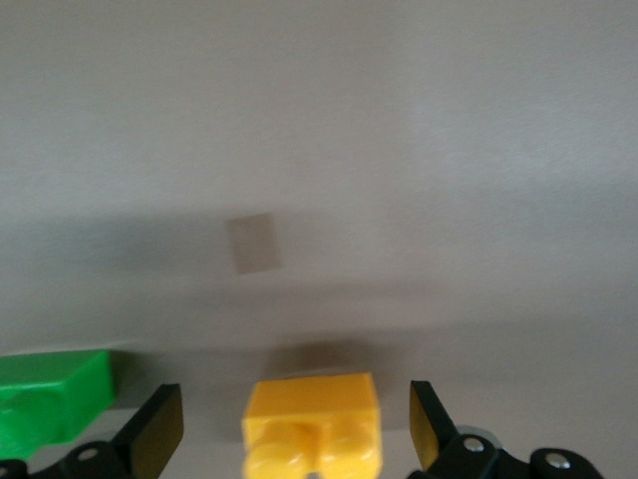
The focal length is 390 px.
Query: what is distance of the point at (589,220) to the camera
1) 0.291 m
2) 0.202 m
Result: 2)
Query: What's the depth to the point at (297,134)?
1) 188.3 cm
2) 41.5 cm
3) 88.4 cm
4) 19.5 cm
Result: 4)
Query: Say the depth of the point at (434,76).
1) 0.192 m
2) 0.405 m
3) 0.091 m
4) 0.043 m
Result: 1)
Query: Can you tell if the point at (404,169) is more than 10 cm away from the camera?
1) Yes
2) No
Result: 1)
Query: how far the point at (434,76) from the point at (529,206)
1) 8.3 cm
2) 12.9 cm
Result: 1)
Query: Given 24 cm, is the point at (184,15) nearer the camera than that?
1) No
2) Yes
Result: 2)
